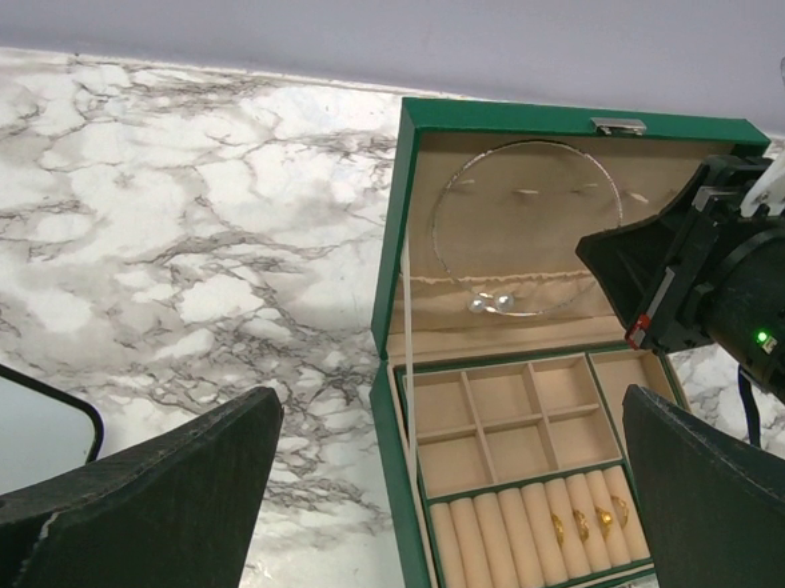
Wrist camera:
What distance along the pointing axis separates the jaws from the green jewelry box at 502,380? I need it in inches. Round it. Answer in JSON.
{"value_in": 6}
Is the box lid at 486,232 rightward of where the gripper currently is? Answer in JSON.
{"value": true}
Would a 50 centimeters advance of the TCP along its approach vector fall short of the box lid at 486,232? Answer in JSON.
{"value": false}
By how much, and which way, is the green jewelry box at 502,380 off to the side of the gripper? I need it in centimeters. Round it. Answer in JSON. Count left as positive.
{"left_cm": -3}
